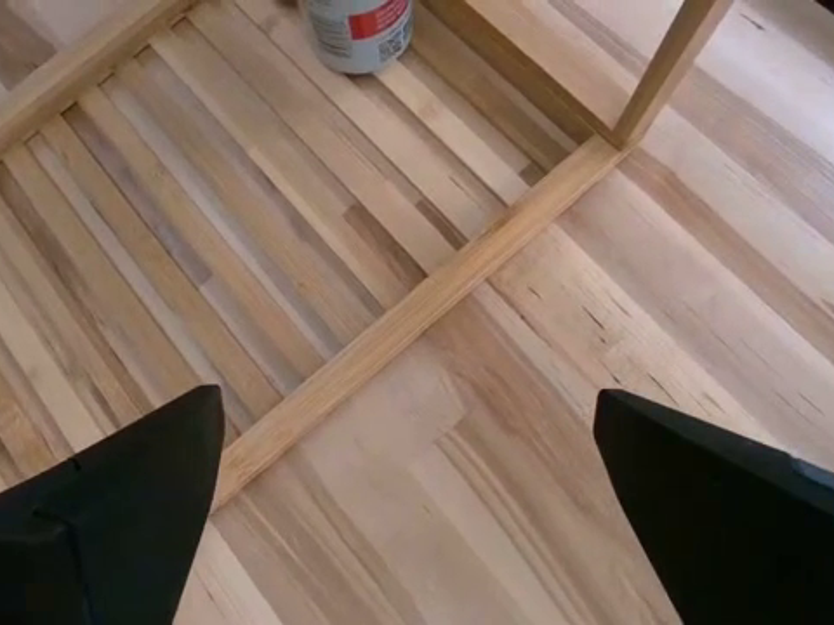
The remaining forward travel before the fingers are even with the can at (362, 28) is 20.7 centimetres.
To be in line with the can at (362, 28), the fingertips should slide 1.5 centimetres to the left.
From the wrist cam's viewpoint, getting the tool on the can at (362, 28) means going up.
